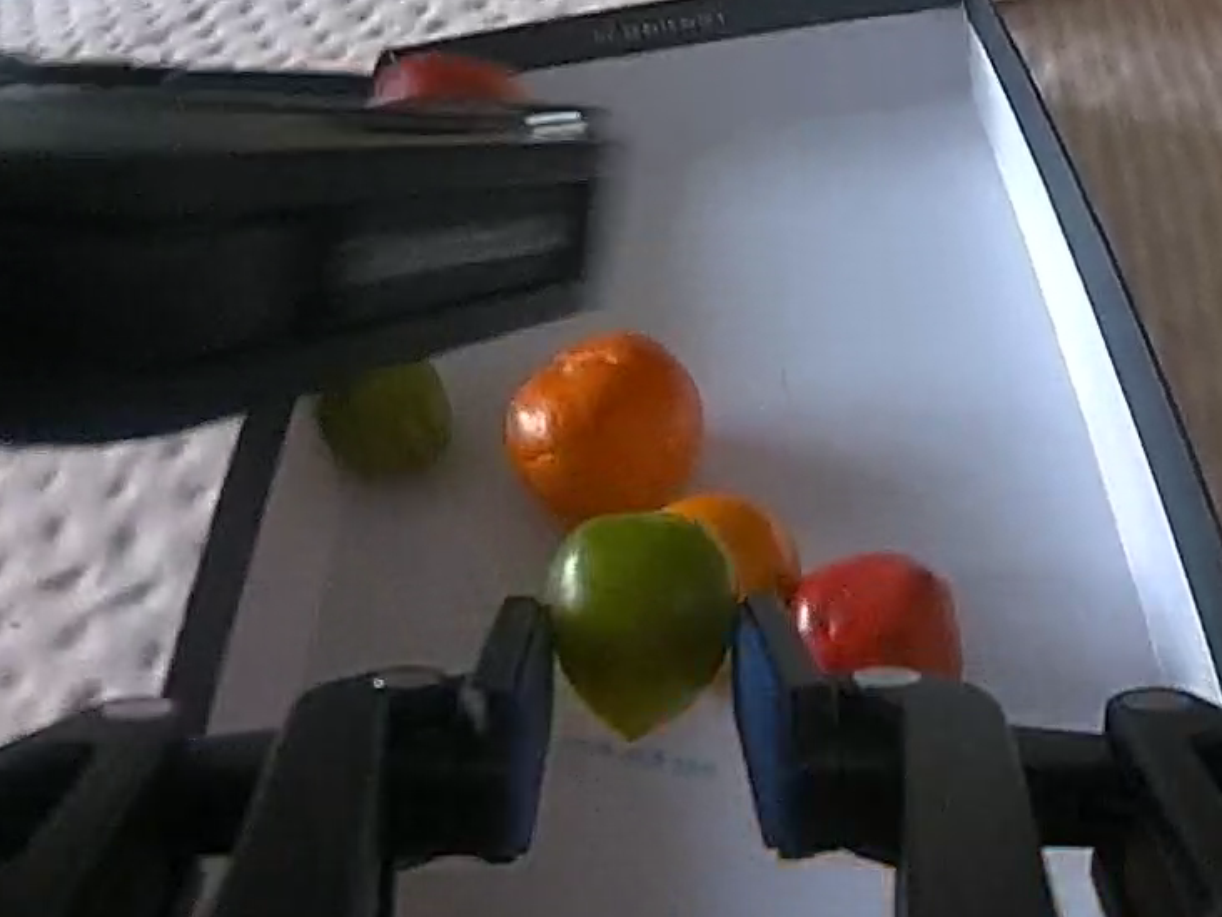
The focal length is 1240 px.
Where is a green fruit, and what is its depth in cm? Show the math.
Pixel: (633, 640)
Endpoints: (623, 514), (669, 720)
Size in the image = √((669 − 623)² + (720 − 514)²) = 211 px
Real size ≈ 2.6 cm
Distance from the camera = focal length × real size ÷ size in the image = 1240 × 2.6 ÷ 211 = 15.3 cm
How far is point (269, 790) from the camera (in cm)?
7.7
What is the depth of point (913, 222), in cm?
31.3
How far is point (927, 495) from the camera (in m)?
0.248
